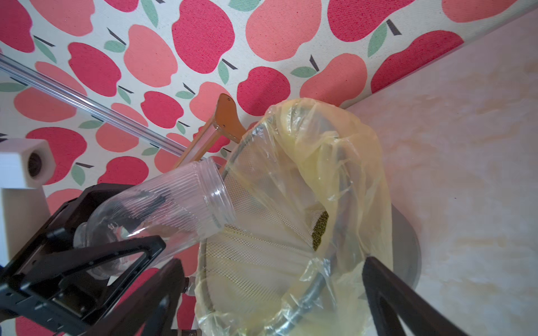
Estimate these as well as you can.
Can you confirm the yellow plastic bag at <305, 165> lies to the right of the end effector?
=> Yes
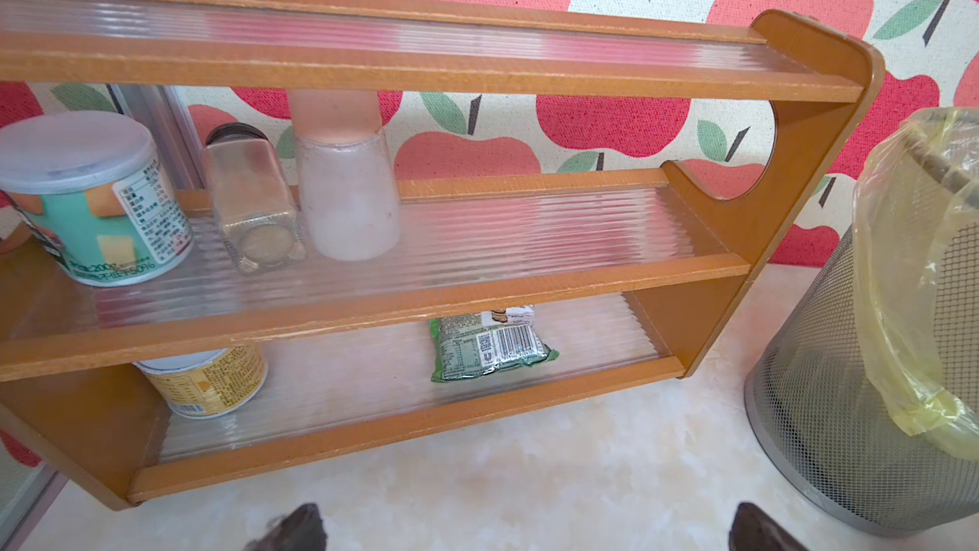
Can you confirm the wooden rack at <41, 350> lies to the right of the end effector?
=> No
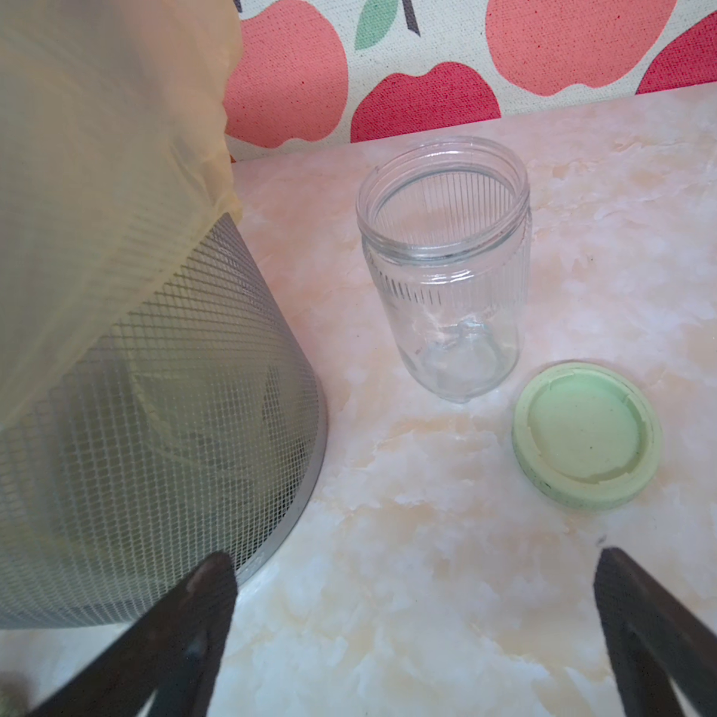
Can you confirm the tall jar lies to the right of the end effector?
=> Yes
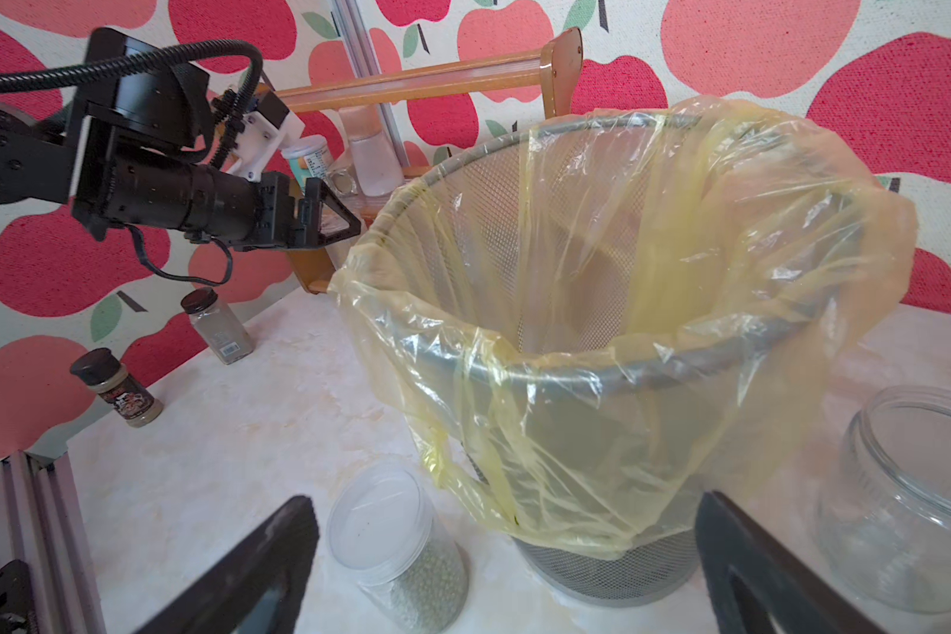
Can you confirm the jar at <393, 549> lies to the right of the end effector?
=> No
